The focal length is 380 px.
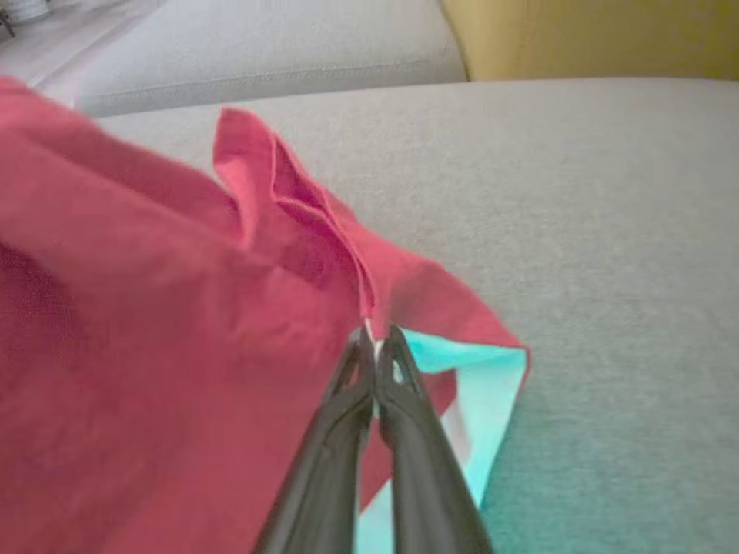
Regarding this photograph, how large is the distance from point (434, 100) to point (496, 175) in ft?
0.385

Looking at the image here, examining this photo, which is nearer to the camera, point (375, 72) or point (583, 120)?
point (583, 120)

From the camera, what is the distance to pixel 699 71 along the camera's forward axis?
0.427m

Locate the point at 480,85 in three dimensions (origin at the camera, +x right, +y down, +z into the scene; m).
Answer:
(0.093, -0.159, 0.326)

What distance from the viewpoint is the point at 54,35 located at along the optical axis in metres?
2.189

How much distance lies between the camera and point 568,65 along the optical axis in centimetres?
43.1

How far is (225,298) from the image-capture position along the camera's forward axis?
0.155m

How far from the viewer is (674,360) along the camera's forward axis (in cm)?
14.0

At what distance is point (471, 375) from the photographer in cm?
13.7

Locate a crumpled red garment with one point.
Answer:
[108, 308]

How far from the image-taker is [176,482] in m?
0.125

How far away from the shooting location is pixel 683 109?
277 millimetres

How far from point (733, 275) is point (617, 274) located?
53mm

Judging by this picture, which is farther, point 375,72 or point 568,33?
point 375,72

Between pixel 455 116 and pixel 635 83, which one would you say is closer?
pixel 455 116

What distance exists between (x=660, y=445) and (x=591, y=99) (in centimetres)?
26.7

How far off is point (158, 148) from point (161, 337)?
0.190 m

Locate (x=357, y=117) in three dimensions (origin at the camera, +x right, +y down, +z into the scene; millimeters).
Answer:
(-9, -117, 289)

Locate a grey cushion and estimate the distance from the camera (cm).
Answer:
[648, 270], 16.9 cm
